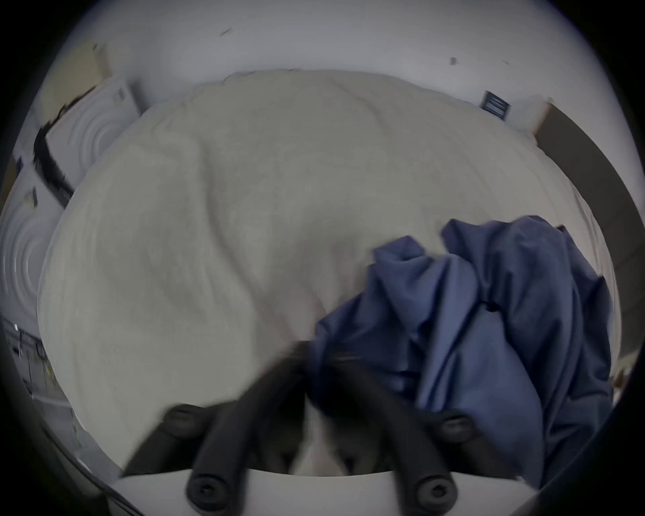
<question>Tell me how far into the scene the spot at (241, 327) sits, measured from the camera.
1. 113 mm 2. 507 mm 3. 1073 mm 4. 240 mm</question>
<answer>1.</answer>
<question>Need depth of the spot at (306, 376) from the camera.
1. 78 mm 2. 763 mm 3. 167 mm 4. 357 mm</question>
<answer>1.</answer>
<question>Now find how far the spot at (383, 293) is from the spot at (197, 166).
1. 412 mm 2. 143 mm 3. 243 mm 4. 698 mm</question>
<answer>3.</answer>
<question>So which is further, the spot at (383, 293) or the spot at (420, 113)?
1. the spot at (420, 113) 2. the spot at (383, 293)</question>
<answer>1.</answer>
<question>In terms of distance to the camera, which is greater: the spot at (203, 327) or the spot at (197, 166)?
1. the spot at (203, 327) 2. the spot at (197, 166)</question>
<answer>2.</answer>
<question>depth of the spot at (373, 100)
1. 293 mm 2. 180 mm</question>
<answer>1.</answer>
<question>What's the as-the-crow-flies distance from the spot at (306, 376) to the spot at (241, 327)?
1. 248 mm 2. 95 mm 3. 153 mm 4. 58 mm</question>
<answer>4.</answer>
